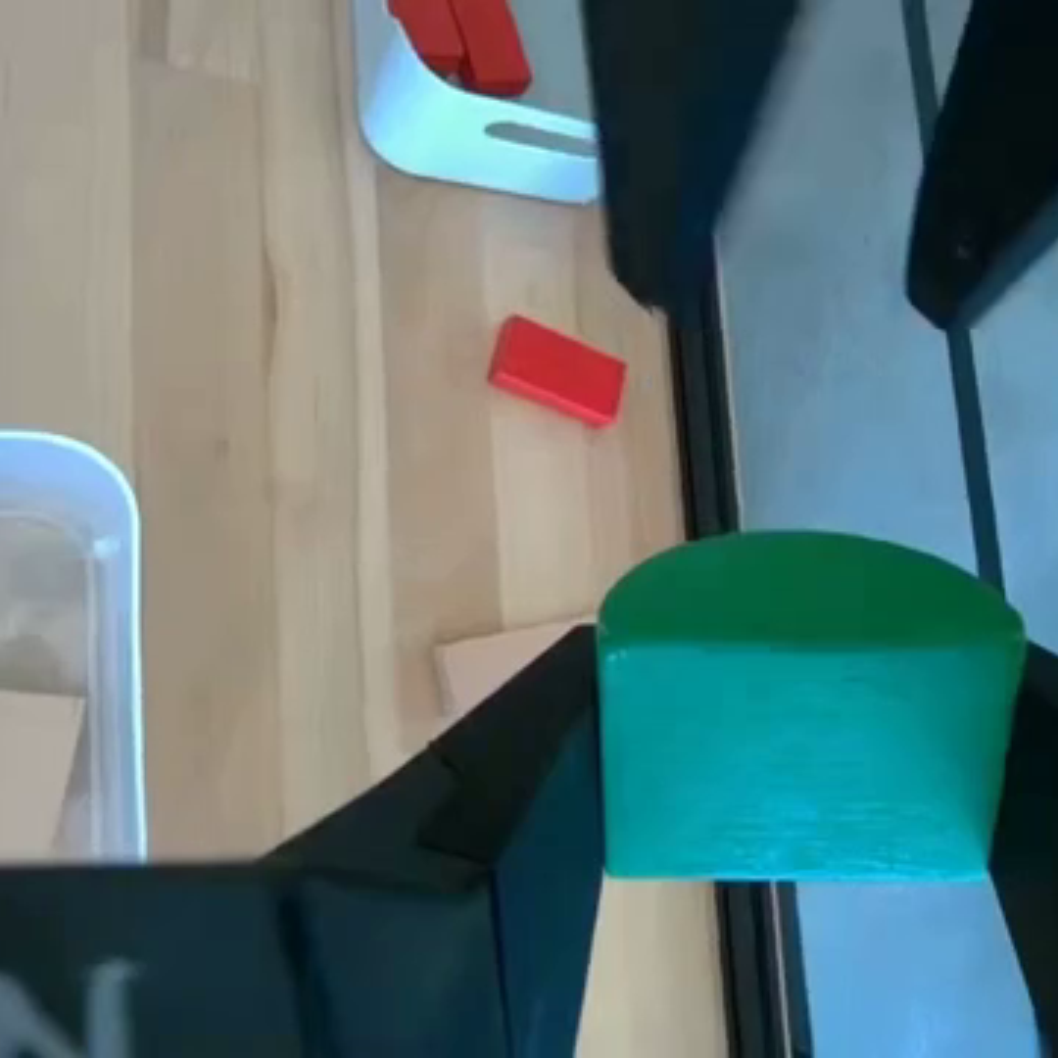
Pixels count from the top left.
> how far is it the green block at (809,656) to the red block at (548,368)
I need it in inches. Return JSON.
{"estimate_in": 14.4}
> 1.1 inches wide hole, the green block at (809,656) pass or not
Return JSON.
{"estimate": false}
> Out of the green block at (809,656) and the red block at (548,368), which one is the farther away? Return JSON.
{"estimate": "red block"}
